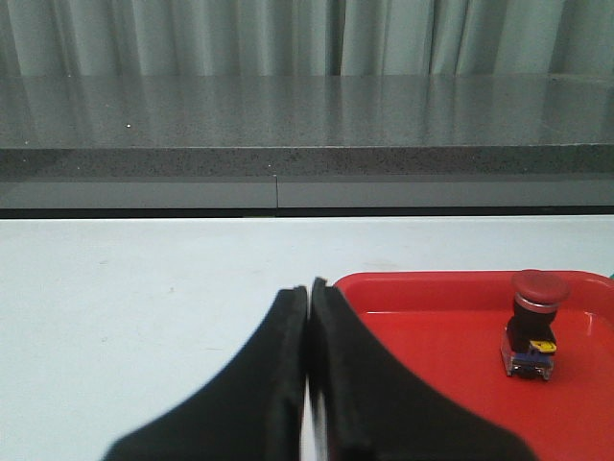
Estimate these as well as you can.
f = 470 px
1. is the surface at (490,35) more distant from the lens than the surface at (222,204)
Yes.
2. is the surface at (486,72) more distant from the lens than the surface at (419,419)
Yes.
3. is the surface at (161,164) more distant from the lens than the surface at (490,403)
Yes.
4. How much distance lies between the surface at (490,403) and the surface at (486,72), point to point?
109.2 cm.
